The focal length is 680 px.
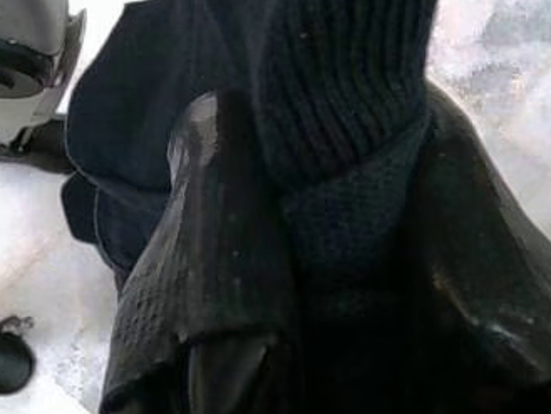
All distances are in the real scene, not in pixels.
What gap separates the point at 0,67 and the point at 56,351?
1.370ft

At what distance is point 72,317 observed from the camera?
0.734 meters

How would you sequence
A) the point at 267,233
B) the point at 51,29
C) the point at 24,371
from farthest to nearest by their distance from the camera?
the point at 24,371, the point at 51,29, the point at 267,233

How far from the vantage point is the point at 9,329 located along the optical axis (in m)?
0.718

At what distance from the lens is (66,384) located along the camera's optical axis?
28.77 inches

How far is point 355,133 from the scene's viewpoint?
6.3 cm

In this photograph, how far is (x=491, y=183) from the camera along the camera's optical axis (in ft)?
0.218

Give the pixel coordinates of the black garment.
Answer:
[320,0]

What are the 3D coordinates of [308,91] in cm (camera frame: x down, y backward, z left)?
(-1.1, -6.2, -0.3)

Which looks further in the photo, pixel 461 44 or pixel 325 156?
pixel 461 44

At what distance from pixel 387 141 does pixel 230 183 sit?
1.5 centimetres

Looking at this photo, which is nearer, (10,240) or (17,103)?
(17,103)

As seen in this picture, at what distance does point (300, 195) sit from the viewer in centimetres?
6.5

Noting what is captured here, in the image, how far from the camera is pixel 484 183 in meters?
0.066

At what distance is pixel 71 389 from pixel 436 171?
0.734 metres

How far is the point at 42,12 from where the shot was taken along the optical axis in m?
0.367

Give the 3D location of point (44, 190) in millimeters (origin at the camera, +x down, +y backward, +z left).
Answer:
(-19, -741, 256)
